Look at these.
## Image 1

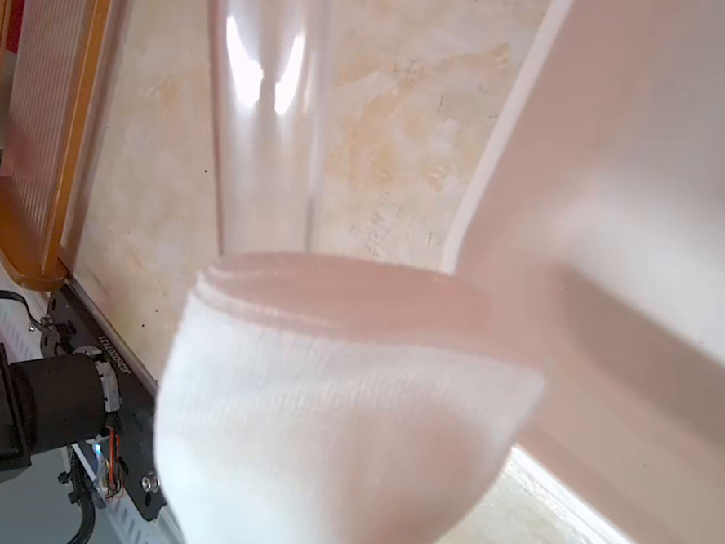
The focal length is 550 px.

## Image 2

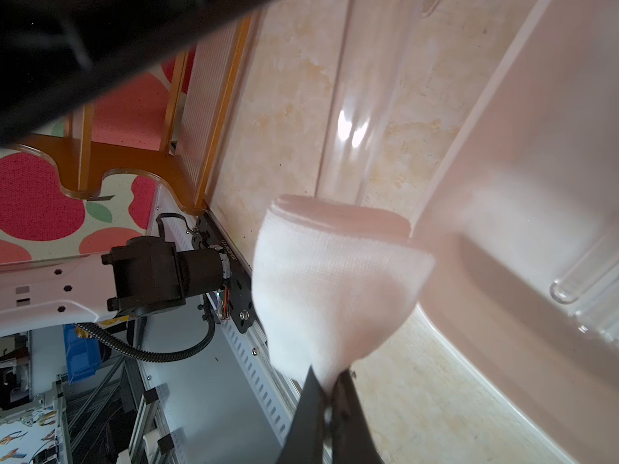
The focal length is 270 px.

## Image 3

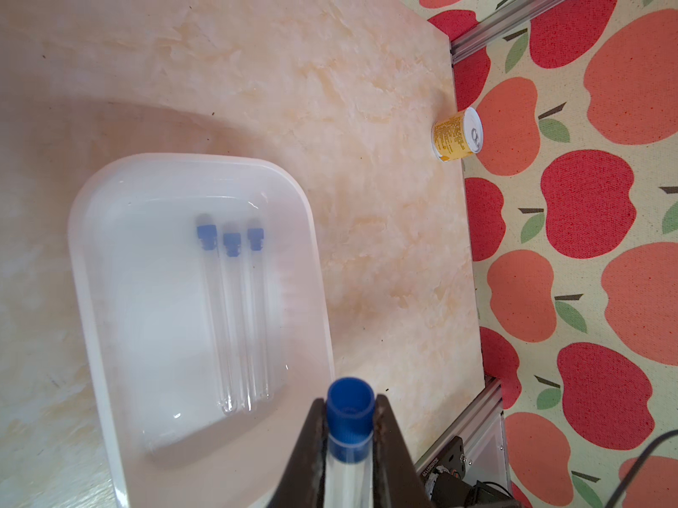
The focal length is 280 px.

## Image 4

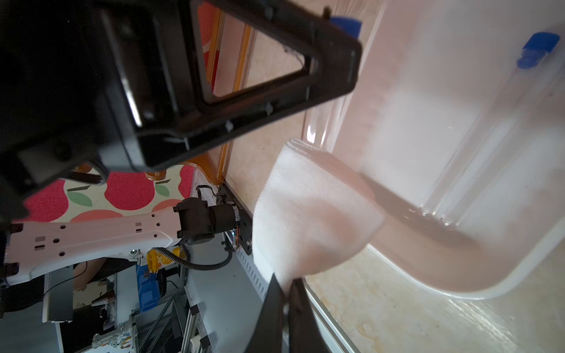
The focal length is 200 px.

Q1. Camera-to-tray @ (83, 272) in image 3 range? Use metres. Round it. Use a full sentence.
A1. The camera sees the tray @ (83, 272) in image 3 at a depth of 0.16 metres.

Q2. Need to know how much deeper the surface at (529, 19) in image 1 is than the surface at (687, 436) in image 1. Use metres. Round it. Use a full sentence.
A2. From the viewpoint, the surface at (529, 19) in image 1 is farther than the surface at (687, 436) in image 1 by approximately 0.03 metres.

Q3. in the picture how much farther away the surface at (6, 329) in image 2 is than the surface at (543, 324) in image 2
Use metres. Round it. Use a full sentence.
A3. The range offset of the surface at (6, 329) in image 2 beyond the surface at (543, 324) in image 2 is 0.10 metres.

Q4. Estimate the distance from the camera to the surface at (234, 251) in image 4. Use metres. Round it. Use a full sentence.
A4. From the lens, the surface at (234, 251) in image 4 is about 0.52 metres away.

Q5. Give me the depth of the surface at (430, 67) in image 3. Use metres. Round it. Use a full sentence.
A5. The picture puts the surface at (430, 67) in image 3 at a depth of 0.53 metres.

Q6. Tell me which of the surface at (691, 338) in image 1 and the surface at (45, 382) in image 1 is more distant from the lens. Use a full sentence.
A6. Checking the surface at (691, 338) in image 1 against the surface at (45, 382) in image 1, the farther from the camera turns out to be the surface at (45, 382) in image 1.

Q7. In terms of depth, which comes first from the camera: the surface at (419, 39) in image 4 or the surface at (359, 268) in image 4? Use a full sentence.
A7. Of the surface at (359, 268) in image 4 and the surface at (419, 39) in image 4, the one nearer the lens is the surface at (419, 39) in image 4.

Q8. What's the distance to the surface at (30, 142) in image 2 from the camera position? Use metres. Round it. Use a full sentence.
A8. Along the camera's viewing axis, the surface at (30, 142) in image 2 is 0.41 metres out.

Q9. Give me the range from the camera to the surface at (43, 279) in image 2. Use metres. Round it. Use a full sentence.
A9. The distance between the lens and the surface at (43, 279) in image 2 is 0.28 metres.

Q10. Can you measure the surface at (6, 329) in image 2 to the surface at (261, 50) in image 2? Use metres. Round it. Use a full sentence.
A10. The surface at (261, 50) in image 2 lies at a distance from the surface at (6, 329) in image 2 of about 0.38 metres.

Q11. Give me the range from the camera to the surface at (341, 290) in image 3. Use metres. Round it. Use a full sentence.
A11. As far as I can tell, the surface at (341, 290) in image 3 is 0.37 metres from the camera.

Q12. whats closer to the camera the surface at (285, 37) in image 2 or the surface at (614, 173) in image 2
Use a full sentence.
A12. Of the surface at (285, 37) in image 2 and the surface at (614, 173) in image 2, the one in front from the camera's view is the surface at (614, 173) in image 2.

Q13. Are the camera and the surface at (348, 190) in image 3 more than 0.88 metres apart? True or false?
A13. false

